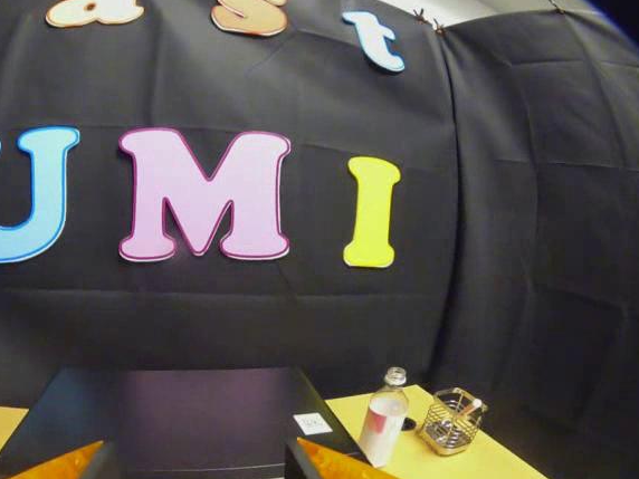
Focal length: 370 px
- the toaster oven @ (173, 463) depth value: 8.5 in.
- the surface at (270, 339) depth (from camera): 31.0 in.
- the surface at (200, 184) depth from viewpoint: 28.3 in.
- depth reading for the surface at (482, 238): 41.8 in.
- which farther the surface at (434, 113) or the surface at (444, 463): The surface at (434, 113).
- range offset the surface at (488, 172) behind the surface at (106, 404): 30.8 in.
